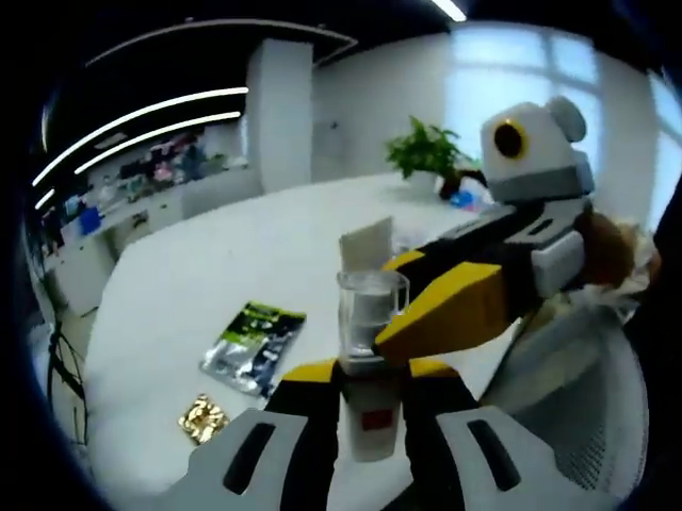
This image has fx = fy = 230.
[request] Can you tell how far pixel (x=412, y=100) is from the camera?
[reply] 2.03 m.
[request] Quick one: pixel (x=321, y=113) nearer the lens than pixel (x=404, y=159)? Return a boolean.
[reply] False
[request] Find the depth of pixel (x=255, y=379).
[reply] 0.23 m.
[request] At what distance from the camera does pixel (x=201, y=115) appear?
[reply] 2.92 m.
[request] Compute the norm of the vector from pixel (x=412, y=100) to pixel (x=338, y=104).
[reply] 1.18 m.
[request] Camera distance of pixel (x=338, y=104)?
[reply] 2.65 m.
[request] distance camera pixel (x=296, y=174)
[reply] 2.69 m.
